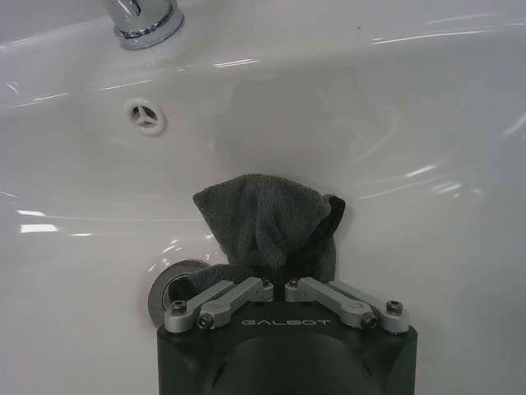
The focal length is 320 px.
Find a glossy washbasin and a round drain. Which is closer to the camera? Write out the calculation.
Glossy washbasin: at (391, 109), depth ≈ 19.3 cm
Round drain: at (145, 114), depth ≈ 22.4 cm
Depths: 19.3 < 22.4
Answer: glossy washbasin
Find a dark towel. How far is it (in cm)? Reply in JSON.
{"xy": [300, 221], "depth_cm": 19.5}
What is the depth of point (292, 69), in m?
0.189
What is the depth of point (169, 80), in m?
0.207
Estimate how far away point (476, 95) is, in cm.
17.3
